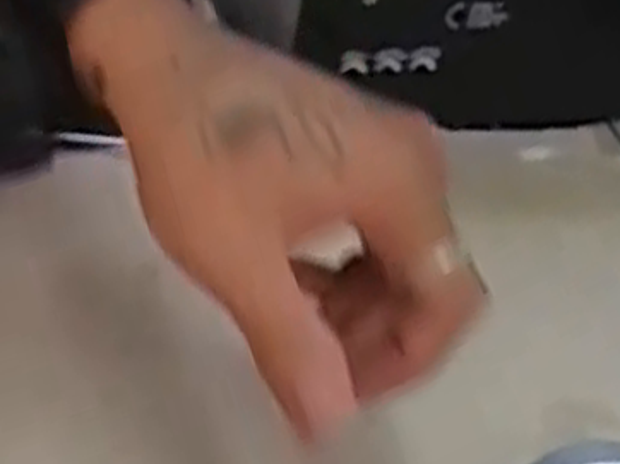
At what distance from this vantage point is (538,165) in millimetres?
595

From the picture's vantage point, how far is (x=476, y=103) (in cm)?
59.7

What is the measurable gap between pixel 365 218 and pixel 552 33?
0.757ft

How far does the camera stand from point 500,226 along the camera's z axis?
1.802 feet

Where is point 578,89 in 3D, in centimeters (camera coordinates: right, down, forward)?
(12.1, -6.5, 60.6)

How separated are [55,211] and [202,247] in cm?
14.6

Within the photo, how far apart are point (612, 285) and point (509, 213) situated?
0.170ft

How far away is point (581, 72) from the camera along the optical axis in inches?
23.58

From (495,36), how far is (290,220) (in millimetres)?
224

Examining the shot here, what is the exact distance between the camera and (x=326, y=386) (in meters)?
0.37

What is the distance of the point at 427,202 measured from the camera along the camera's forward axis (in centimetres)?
38.7

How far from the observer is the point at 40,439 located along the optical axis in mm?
444

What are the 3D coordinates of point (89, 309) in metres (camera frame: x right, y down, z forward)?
(-0.081, 0.028, 0.483)

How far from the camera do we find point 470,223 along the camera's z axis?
1.786ft

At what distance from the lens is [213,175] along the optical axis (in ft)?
1.27

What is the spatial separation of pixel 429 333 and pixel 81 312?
14.1 centimetres

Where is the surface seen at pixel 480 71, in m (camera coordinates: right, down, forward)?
(0.075, -0.071, 0.586)
